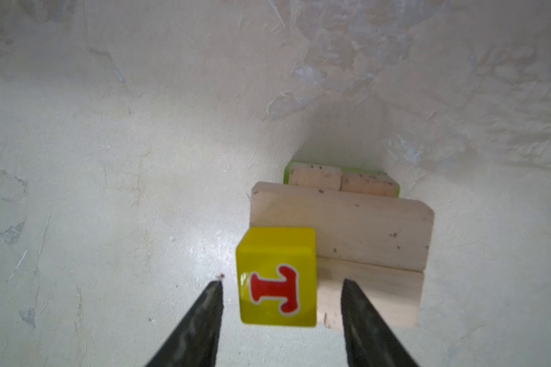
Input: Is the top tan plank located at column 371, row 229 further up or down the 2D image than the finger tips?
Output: Up.
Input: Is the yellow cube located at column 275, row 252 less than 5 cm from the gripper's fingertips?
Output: Yes.
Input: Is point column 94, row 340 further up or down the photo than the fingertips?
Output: Down.
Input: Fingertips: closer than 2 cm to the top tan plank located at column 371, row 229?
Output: No.
